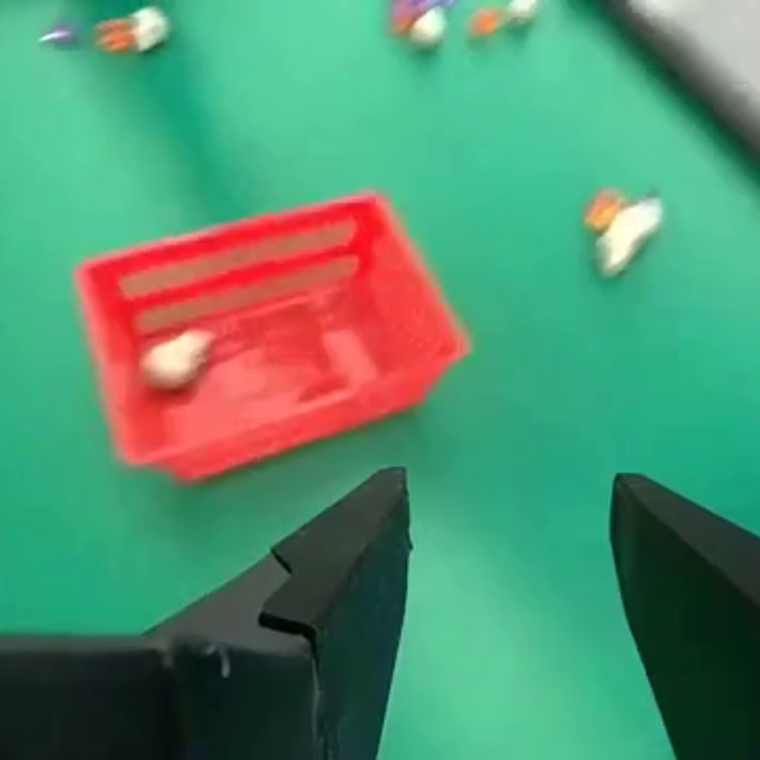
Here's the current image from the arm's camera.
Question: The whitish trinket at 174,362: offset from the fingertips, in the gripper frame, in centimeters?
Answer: Left by 15 cm, down by 5 cm, forward by 22 cm.

